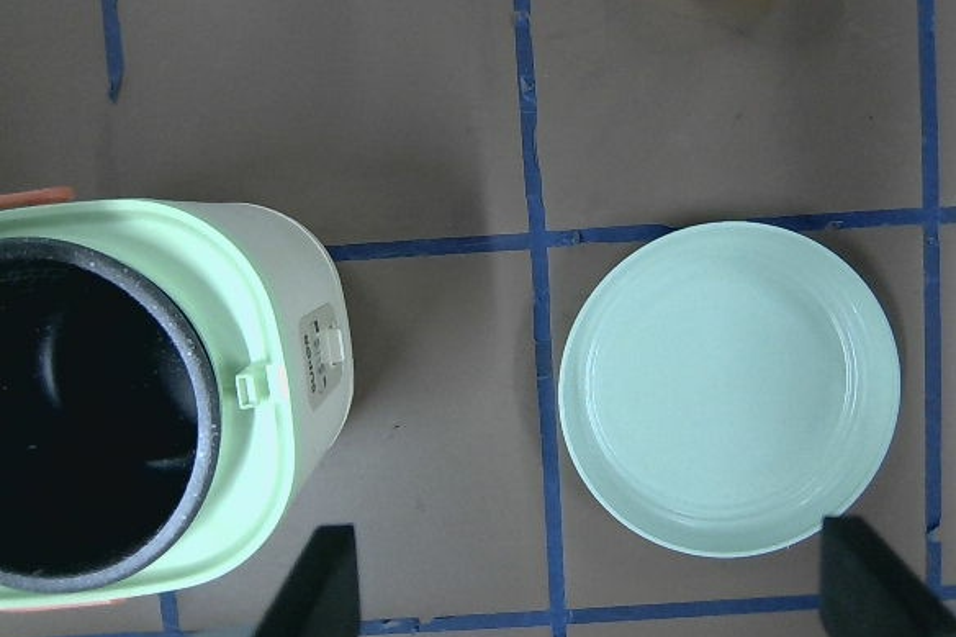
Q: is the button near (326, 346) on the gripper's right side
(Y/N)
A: N.
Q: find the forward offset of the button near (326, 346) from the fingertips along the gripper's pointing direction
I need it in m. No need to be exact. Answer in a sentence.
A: Depth-wise, along the approach, the button near (326, 346) lies in front of the fingers by 0.22 m.
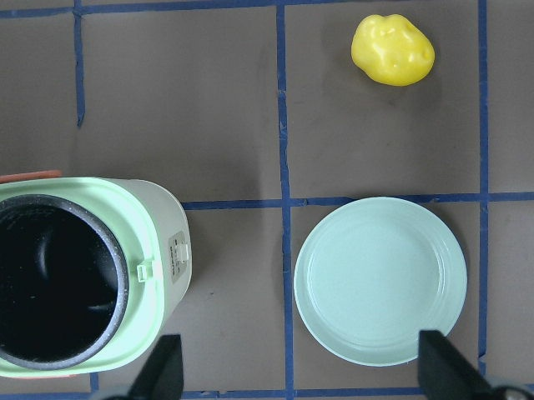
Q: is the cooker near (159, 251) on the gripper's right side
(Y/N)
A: N.
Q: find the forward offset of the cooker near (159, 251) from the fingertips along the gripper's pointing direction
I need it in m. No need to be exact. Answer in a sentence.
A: Depth-wise, along the approach, the cooker near (159, 251) lies in front of the fingers by 0.16 m.
